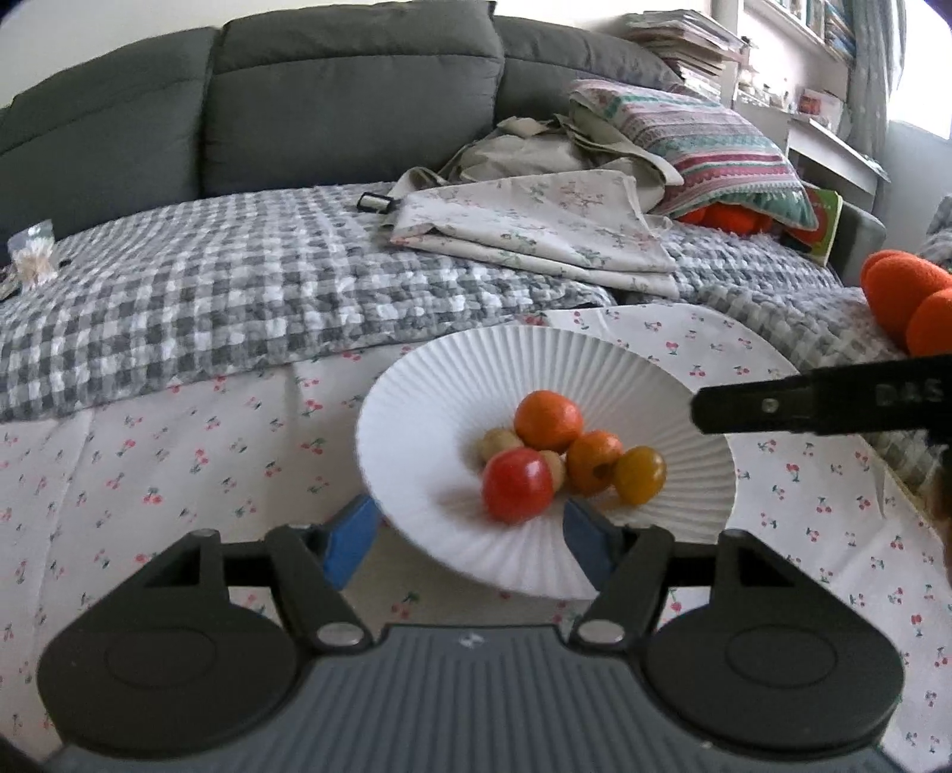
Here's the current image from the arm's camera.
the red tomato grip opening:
3.5 cm
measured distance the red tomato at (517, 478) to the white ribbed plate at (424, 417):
7.8 cm
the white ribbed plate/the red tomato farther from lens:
the white ribbed plate
